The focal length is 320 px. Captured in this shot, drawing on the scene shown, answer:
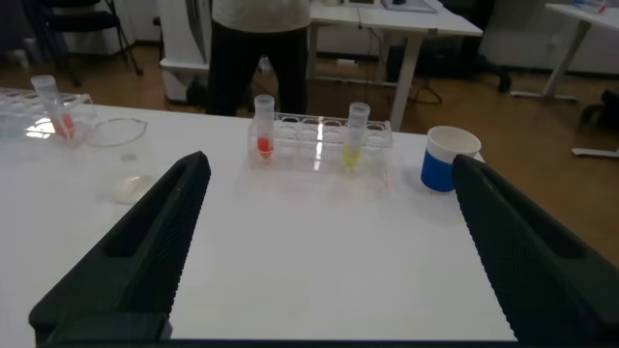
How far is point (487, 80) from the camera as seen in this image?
3.027m

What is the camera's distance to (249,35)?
1097mm

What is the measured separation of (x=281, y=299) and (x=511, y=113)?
2756 millimetres

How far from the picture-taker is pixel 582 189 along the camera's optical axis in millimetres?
1726

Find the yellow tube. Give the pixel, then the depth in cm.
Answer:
(353, 140), 51.8 cm

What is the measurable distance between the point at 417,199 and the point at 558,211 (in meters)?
1.541

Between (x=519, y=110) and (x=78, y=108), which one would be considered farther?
(x=519, y=110)

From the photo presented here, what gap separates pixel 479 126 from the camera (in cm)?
226.8

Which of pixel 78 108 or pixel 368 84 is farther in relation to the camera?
pixel 368 84

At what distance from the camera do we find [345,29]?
3.269 m

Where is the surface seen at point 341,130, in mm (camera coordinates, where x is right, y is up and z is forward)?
(59, 80, 531)

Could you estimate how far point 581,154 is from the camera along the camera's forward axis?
1.995m

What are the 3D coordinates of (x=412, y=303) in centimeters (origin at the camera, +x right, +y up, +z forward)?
(12.3, -14.6, 36.3)

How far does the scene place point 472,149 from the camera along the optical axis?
466 mm

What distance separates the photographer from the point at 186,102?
2300 mm

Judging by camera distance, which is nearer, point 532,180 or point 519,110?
point 532,180

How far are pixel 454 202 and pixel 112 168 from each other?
1.694 ft

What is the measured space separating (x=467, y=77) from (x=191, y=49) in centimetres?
255.3
